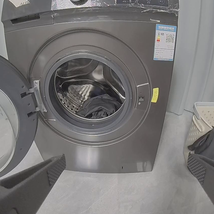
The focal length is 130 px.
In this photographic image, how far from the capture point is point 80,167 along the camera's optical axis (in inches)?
26.47

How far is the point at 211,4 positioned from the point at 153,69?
3.008 ft

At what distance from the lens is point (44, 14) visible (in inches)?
12.49

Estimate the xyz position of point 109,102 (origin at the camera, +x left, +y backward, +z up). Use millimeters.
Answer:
(-10, -611, 20)

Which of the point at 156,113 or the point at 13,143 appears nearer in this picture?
the point at 13,143

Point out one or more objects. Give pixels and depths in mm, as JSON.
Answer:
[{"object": "washing machine", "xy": [99, 74], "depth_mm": 708}]

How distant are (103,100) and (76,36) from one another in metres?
0.33

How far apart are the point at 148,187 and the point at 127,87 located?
0.53 metres

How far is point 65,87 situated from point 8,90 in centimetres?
43.2

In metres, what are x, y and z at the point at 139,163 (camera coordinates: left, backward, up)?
(-0.155, -0.623, -0.289)

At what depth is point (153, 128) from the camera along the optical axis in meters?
0.50

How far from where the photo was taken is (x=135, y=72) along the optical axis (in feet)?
1.32

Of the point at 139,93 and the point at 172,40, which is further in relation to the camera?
the point at 139,93

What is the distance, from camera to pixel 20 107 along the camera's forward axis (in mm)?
415

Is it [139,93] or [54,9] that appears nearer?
[54,9]

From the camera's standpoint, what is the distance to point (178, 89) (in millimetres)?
1002

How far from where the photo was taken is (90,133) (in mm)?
545

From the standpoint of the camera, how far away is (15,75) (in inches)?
14.47
